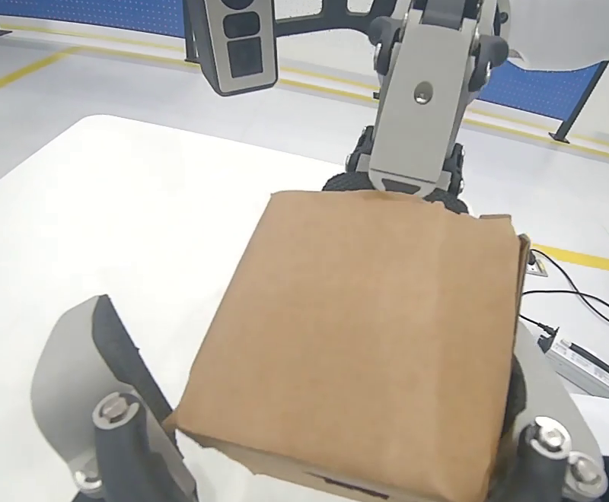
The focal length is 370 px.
Question: Give a pixel on the carton, and its distance along the optical axis in m.
Answer: [358, 354], 0.08 metres

